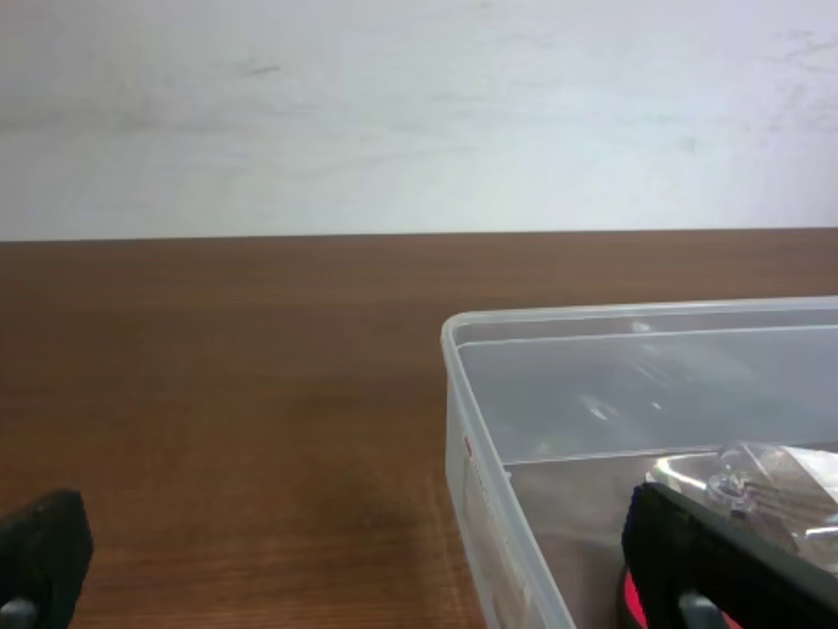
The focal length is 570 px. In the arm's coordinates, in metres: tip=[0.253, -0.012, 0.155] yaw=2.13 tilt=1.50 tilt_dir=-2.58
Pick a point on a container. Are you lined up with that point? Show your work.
Container: at (597, 390)
Going straight down, the gripper lands: below the picture
Offset right in the picture ≈ 0.134 m
Offset up in the picture ≈ 0.185 m
Picture right, in the arm's axes = (cos(yaw), sin(yaw)) = (cos(2.13), sin(2.13)) = (-0.531, 0.848)
Picture up, in the arm's axes = (-sin(yaw), cos(yaw)) = (-0.848, -0.531)
Move = offset right · picture right + offset up · picture up = 0.134 · (-0.531, 0.848) + 0.185 · (-0.848, -0.531) = (-0.228, 0.015) m
Target = tip + move = (0.253, -0.012) + (-0.228, 0.015) = (0.025, 0.003) m
Length of the move = √((-0.228)² + 0.015²) = 0.228 m
Lined up (within 0.02 m)? 0.228 ≥ 0.02, so no
